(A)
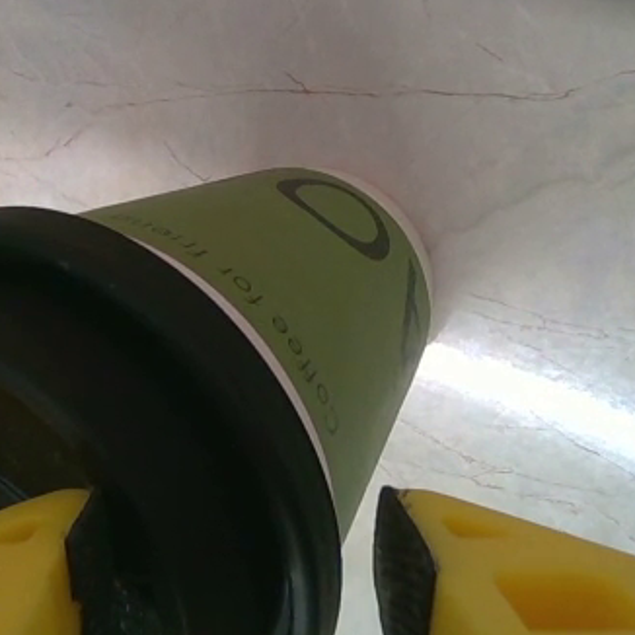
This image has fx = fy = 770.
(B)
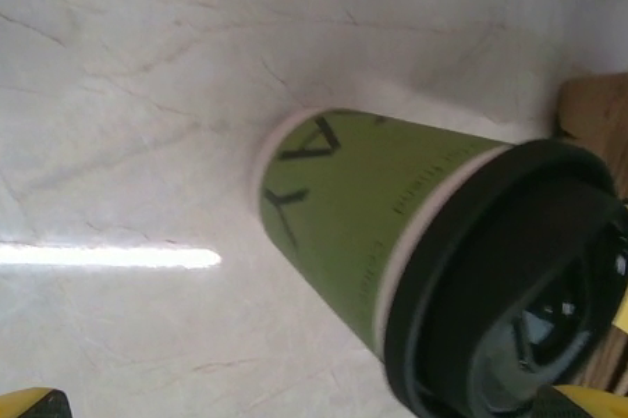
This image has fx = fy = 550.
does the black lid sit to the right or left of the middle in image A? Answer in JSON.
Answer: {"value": "left"}
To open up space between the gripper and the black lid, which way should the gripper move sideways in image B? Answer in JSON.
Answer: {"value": "left"}
